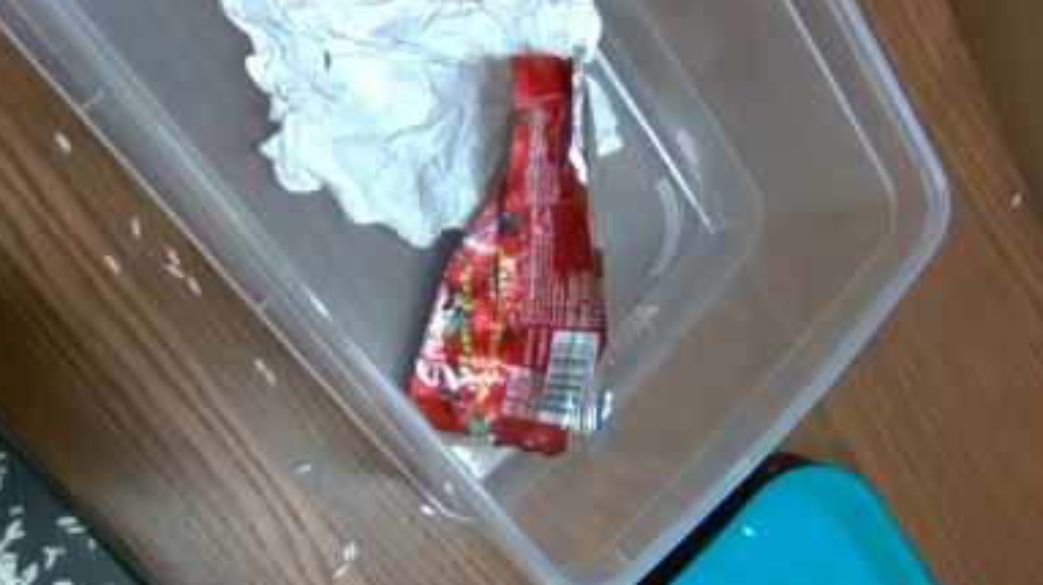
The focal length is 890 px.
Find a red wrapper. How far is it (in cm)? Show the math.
Position in the image: (513, 352)
Edges: (495, 440), (582, 92)
Apparent size = sqrt((582 - 495)**2 + (440 - 92)**2) = 359 px
Physical size ~ 12.0 cm
Distance from the camera = focal length * physical size / apparent size = 890 * 12.0 / 359 = 29.7 cm
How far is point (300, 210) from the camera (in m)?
0.302
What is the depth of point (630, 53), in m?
0.345
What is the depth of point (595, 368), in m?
0.304
